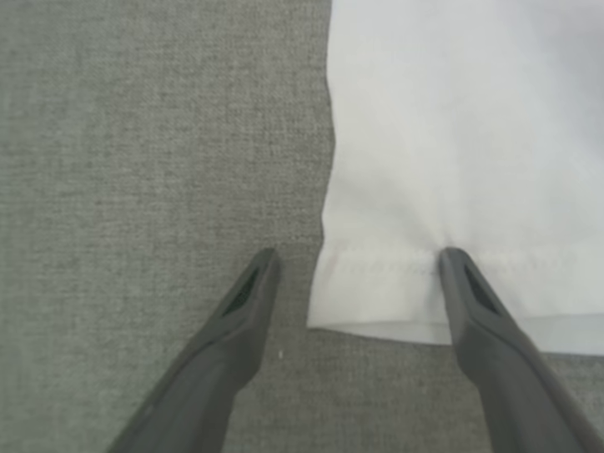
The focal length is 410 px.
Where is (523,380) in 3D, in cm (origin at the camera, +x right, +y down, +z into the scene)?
(3.7, 2.6, 6.4)

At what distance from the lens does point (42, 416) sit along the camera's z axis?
0.100m

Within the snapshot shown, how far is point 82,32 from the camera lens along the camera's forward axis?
0.116 metres

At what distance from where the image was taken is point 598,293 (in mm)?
87

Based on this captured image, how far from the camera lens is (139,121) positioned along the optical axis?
0.107 metres

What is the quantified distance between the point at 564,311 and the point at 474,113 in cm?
5.3

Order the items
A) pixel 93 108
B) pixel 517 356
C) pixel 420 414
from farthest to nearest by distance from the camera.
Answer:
pixel 93 108 → pixel 420 414 → pixel 517 356

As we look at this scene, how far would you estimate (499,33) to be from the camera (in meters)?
0.100

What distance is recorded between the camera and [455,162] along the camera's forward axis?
0.318 ft

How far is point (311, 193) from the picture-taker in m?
0.098

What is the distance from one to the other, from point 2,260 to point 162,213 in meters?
0.041

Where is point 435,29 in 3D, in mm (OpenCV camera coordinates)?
(35, -52, 103)

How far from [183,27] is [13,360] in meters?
0.092

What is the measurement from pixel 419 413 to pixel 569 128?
0.079 metres

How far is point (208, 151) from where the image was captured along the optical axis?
0.339ft

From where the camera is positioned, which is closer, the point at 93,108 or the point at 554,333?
the point at 554,333

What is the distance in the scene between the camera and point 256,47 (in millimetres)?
107

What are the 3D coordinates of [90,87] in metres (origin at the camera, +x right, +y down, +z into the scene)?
(-0.054, -0.036, 0.111)

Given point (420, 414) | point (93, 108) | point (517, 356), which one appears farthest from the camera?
point (93, 108)

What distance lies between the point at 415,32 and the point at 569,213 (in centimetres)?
6.1

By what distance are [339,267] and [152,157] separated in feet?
0.176

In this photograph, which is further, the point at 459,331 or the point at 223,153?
the point at 223,153

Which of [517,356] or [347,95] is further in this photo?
[347,95]
